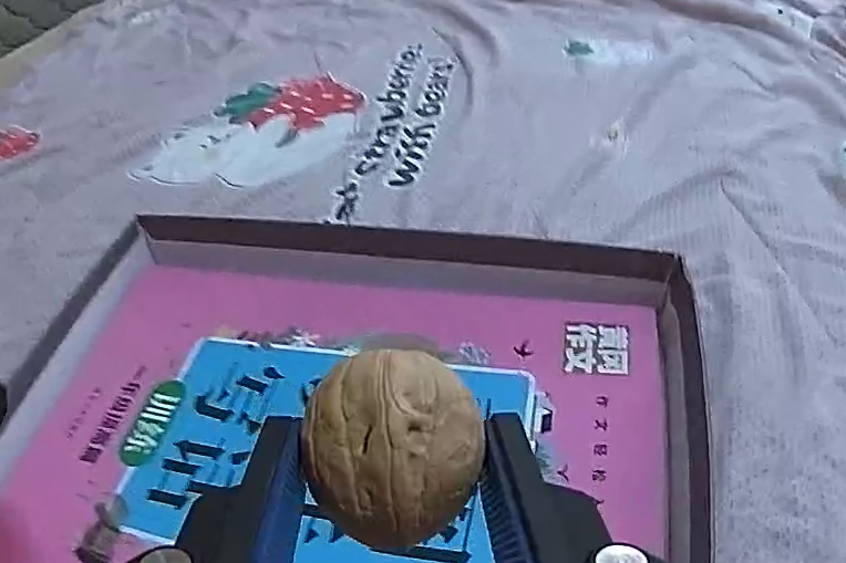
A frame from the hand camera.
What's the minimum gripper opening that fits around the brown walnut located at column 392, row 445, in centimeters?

3.0 cm wide.

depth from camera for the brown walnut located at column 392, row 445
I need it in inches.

4.2 in or so.

